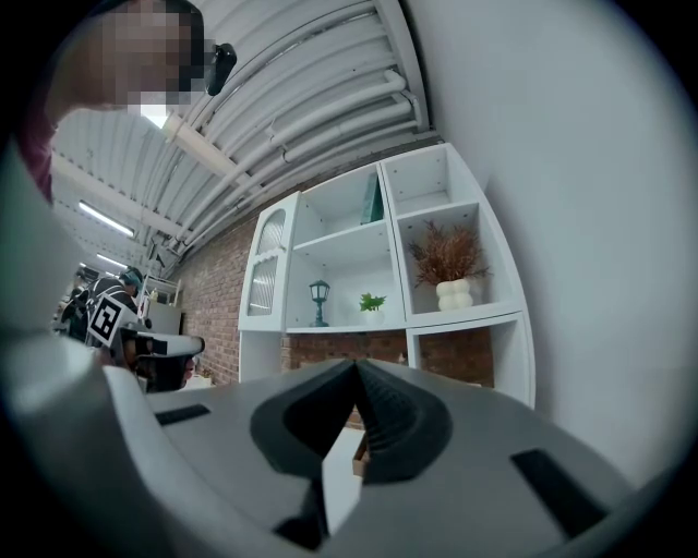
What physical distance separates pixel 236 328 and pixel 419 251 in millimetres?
1409

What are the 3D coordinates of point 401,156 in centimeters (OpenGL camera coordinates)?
(19.8, 49.2, -56.4)

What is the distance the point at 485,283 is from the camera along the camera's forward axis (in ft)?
1.48

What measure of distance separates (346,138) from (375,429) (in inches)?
57.84

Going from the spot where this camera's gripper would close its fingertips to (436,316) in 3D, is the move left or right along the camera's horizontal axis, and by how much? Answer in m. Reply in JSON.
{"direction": "right", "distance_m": 0.208}

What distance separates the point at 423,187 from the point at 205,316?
2.28 meters

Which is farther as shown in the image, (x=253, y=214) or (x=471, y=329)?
(x=253, y=214)

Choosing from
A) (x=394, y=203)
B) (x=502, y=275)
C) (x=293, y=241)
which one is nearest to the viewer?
(x=502, y=275)

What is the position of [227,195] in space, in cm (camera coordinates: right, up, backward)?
(-136.2, 89.0, -141.8)

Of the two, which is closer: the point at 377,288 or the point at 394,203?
the point at 394,203

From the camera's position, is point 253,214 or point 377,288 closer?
point 377,288

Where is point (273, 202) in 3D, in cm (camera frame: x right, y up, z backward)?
(-80.6, 76.3, -148.1)

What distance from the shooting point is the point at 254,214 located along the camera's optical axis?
157.3cm

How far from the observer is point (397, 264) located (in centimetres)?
44.4

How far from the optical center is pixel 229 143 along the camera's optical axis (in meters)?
1.16

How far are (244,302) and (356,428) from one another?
0.77 meters

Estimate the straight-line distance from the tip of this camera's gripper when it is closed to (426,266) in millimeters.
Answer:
423

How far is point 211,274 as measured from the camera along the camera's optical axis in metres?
1.66

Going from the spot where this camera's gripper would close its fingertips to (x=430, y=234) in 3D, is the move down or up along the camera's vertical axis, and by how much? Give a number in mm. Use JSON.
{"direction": "up", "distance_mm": 179}

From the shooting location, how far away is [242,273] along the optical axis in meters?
1.31

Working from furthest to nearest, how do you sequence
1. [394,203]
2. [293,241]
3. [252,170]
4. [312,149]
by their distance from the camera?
[252,170]
[312,149]
[293,241]
[394,203]

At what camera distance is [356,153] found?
116.8 centimetres

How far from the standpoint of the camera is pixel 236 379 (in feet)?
3.22

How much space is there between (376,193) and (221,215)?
205.3 centimetres

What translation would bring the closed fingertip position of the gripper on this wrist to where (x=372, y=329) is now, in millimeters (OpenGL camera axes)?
(58, -84, -312)

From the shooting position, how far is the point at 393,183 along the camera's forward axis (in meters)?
0.68

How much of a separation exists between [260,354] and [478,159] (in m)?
1.44
